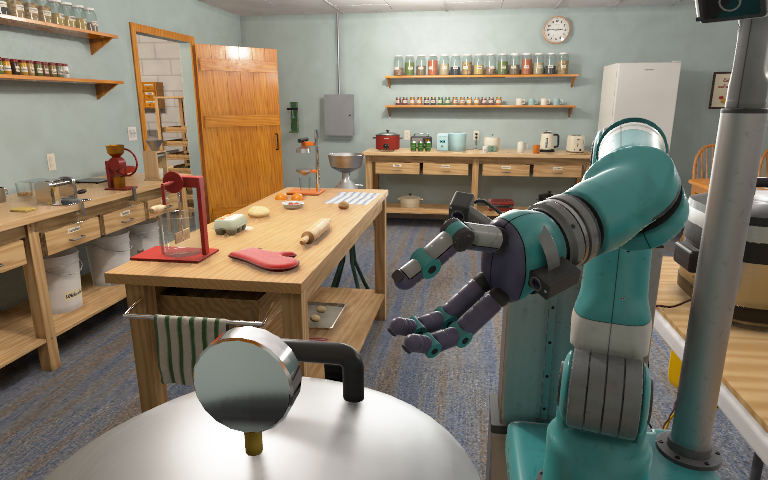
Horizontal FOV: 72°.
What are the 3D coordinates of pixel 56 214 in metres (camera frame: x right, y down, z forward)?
(-1.781, -0.139, 2.892)

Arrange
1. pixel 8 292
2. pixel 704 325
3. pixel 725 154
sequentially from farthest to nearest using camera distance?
pixel 8 292
pixel 704 325
pixel 725 154

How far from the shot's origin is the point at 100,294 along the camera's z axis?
11.840 feet

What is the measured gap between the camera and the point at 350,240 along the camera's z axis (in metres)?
2.550

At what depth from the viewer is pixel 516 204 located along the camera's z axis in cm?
663.3

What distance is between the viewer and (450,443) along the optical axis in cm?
41.6

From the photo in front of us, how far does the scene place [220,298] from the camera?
1918mm

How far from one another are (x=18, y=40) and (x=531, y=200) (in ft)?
17.411

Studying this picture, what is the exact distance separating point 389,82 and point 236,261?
4924 millimetres

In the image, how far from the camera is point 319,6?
19.415 ft

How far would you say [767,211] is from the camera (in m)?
1.245

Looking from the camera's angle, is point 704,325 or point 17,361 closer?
point 704,325

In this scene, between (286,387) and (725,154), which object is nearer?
(286,387)

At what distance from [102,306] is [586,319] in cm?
342.7

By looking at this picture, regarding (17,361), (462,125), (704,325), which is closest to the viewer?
(704,325)

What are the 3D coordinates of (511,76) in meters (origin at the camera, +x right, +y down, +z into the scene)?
(1.459, -1.871, 6.084)

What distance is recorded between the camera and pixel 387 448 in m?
0.378

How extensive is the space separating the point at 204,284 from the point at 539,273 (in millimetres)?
1561

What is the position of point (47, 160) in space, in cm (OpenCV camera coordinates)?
(-231.7, -54.7, 366.1)

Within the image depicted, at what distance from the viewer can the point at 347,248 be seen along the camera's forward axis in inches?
98.09

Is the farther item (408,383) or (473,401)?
(408,383)

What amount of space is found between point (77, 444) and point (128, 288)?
1006 millimetres

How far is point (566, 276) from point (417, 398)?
246.1 cm
